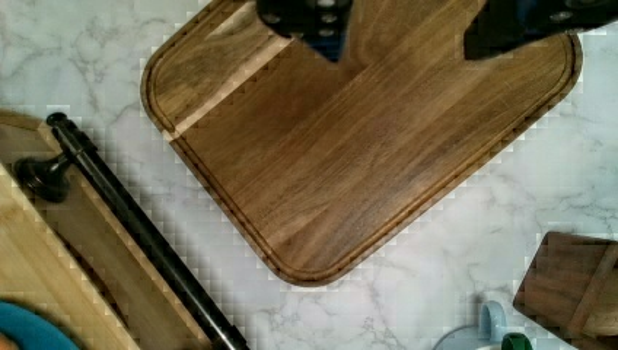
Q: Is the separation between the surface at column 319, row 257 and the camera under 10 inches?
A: no
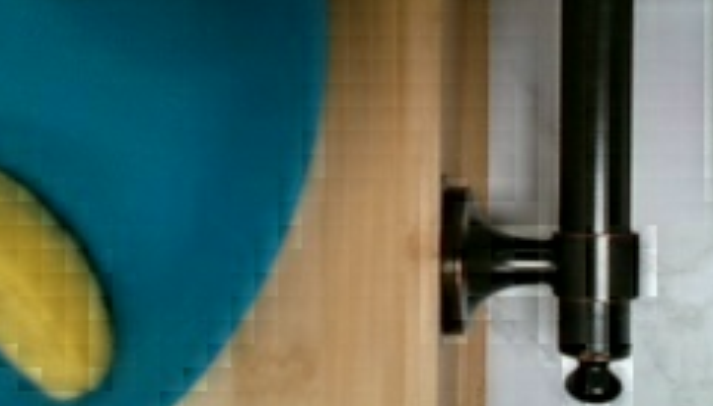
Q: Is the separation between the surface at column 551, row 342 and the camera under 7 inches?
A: no
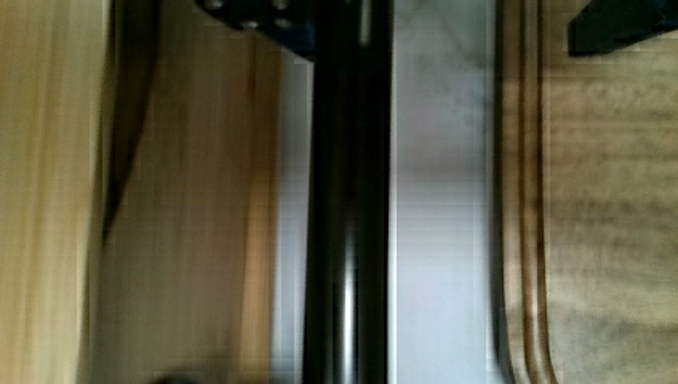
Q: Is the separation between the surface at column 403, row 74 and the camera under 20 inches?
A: yes
